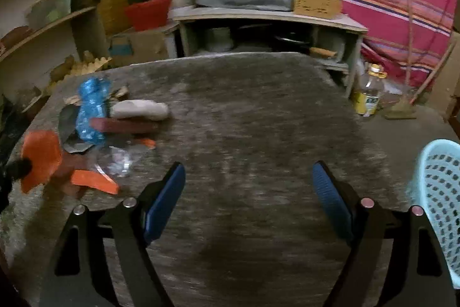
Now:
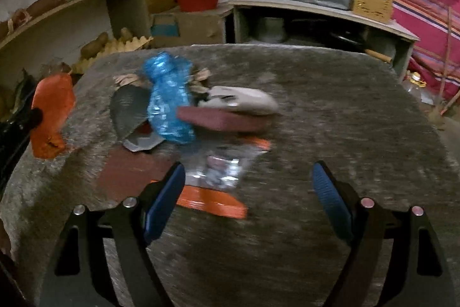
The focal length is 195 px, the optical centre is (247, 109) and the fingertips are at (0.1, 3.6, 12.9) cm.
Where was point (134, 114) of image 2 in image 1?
[70, 126]
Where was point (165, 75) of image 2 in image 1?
[89, 95]
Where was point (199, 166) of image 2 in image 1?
[109, 162]
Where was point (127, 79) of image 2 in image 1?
[73, 100]
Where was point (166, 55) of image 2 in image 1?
[91, 79]
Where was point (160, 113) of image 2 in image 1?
[82, 123]
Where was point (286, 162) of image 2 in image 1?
[166, 158]
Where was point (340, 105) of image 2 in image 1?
[234, 106]
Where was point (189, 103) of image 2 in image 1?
[103, 115]
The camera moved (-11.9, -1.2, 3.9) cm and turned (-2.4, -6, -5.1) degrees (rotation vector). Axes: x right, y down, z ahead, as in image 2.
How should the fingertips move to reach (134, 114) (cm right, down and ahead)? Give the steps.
Match in image 1: (70, 126)
Lens distortion: too large to triangulate
Estimated depth ≈ 18.0 cm
Right of the camera ≈ -11.9 cm
Down from the camera ≈ 0.5 cm
Offset = (right, down, depth) - fingertips = (-11.9, 0.5, 18.0) - (0.1, 3.6, 12.9) = (-12.0, -3.1, 5.1) cm
Between the fingers? no
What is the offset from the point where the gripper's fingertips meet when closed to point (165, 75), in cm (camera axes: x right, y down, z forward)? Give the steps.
Match in image 1: (89, 95)
Lens distortion: too large to triangulate
Estimated depth ≈ 20.8 cm
Right of the camera ≈ -9.4 cm
Down from the camera ≈ -4.0 cm
Offset = (right, down, depth) - fingertips = (-9.4, -4.0, 20.8) - (0.1, 3.6, 12.9) = (-9.5, -7.6, 7.9) cm
Between the fingers? no
